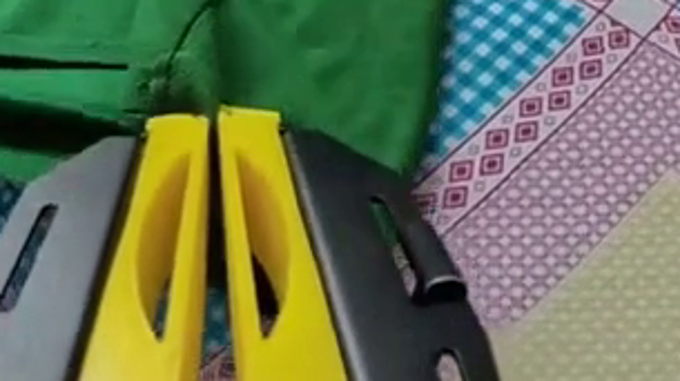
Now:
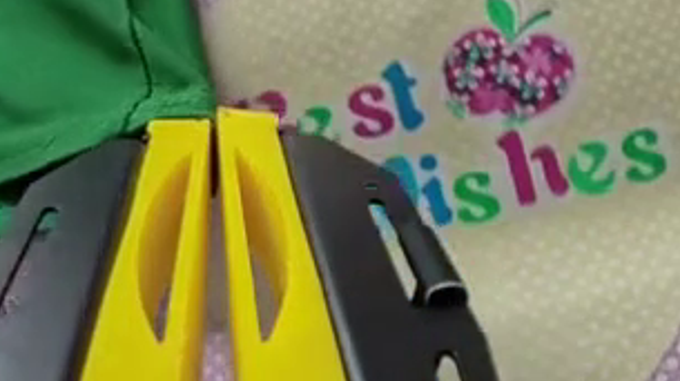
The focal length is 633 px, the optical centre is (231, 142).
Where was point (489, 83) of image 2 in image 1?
out of view
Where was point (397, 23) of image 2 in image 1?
out of view
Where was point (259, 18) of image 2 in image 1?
out of view
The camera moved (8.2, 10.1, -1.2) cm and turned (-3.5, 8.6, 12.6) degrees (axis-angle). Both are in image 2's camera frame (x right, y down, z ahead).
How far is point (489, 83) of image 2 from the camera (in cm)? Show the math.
Same point in image 1: out of view, so can't triangulate
Estimated depth ≈ 20.9 cm
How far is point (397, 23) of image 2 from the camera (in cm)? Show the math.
Same point in image 1: out of view, so can't triangulate
Estimated depth ≈ 22.4 cm
